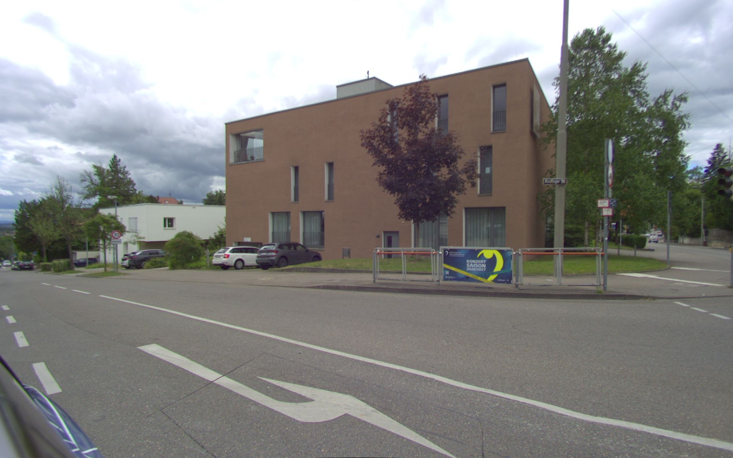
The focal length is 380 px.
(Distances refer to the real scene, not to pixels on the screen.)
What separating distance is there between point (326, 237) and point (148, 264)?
60.9ft

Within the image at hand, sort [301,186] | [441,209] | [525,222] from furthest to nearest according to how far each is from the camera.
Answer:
1. [301,186]
2. [525,222]
3. [441,209]

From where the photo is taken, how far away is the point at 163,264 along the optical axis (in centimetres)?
3440

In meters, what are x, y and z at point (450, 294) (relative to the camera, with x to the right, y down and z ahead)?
(2.35, 1.71, 9.97)

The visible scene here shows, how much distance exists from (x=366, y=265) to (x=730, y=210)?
192 ft

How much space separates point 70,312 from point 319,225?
59.5 ft

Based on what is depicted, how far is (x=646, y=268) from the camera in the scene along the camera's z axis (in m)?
14.1

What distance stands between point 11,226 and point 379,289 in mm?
78343

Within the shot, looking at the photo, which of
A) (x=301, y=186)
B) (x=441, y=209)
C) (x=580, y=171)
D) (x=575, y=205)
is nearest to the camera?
(x=441, y=209)

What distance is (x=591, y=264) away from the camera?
15.2 metres

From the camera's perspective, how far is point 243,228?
3044 centimetres

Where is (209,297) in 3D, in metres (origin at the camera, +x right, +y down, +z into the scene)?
(-4.57, 2.04, 11.51)

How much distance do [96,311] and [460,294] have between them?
9082mm

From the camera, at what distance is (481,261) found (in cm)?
1020

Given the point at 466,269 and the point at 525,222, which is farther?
the point at 525,222

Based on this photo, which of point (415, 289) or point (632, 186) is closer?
point (415, 289)

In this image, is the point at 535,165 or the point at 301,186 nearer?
the point at 535,165

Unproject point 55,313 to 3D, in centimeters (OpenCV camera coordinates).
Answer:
(-731, 201, 913)

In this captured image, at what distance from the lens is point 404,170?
16.0 meters

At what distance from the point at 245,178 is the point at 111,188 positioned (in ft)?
210

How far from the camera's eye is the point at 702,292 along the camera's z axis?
925 cm

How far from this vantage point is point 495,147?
19944mm

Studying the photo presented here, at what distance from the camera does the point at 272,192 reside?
28.6 meters
